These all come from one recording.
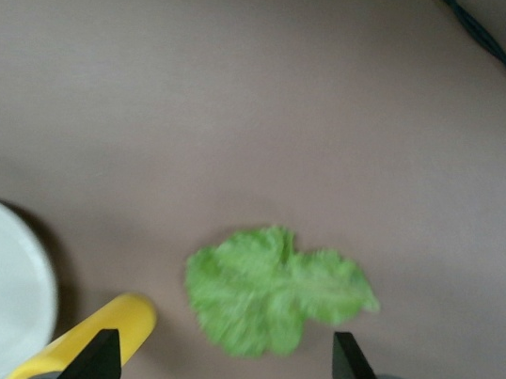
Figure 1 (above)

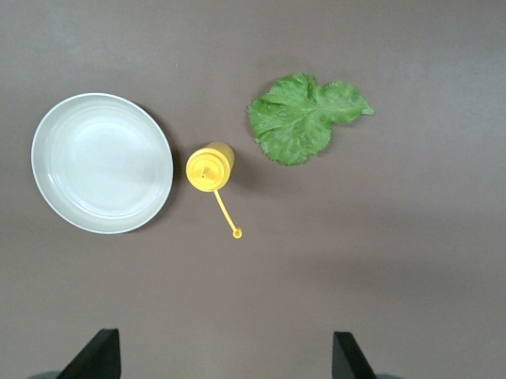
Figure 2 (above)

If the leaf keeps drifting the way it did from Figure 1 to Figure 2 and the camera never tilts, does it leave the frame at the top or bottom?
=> top
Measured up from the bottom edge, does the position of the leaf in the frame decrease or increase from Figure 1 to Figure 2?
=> increase
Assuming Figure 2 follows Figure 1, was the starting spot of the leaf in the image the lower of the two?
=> yes
